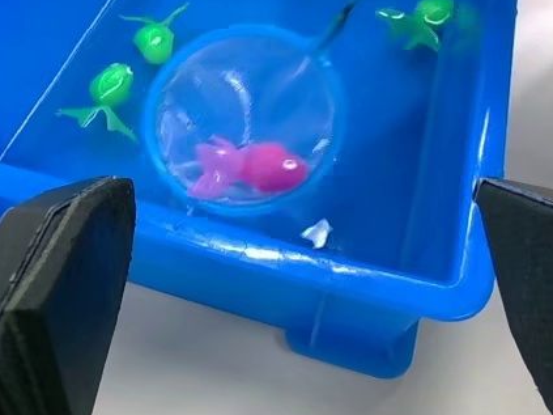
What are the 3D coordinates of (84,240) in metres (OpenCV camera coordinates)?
(-0.026, 0.004, 0.069)

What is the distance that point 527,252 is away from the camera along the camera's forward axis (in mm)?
83

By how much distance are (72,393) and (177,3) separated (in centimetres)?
24.0

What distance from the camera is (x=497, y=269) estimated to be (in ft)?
0.306

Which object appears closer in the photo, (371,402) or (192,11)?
(371,402)

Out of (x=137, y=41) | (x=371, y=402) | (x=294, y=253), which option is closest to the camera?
(x=294, y=253)

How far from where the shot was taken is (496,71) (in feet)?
0.589

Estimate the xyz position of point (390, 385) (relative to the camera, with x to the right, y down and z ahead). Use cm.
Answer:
(4.1, 6.5, 18.5)

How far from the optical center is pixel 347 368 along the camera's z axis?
0.619ft

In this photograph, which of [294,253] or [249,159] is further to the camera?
[249,159]

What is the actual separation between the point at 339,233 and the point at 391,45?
0.360 ft

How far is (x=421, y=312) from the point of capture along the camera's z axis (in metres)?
0.134

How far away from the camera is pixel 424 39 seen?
0.848 feet

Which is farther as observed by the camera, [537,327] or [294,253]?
[294,253]

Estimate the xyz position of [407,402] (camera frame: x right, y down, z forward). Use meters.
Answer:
(0.046, 0.070, 0.182)

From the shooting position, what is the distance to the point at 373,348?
18.2 centimetres

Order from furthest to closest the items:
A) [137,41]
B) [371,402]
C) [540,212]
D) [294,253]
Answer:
[137,41], [371,402], [294,253], [540,212]

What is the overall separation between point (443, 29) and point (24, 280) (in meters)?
0.253

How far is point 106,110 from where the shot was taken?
0.219 m

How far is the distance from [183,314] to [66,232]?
13.5cm

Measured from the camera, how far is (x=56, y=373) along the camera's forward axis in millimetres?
61
